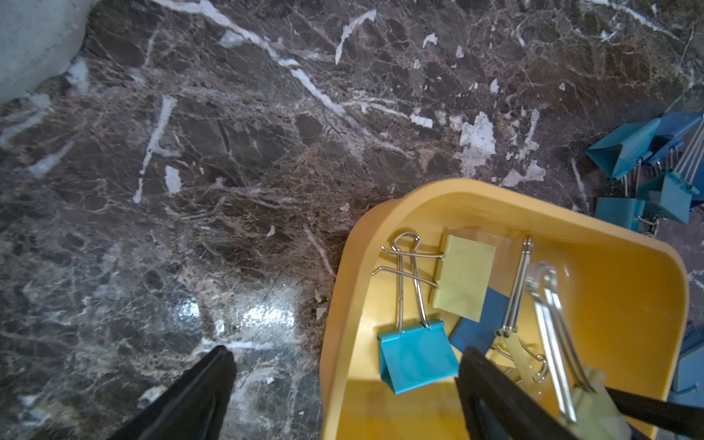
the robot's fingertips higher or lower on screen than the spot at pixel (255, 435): higher
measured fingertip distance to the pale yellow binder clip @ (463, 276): 11 cm
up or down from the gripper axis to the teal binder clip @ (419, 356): down
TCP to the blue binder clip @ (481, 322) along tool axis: 7 cm
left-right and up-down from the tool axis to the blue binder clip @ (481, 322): 10 cm to the right, 6 cm down
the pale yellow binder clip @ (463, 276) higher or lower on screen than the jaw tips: higher
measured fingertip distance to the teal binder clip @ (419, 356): 9 cm
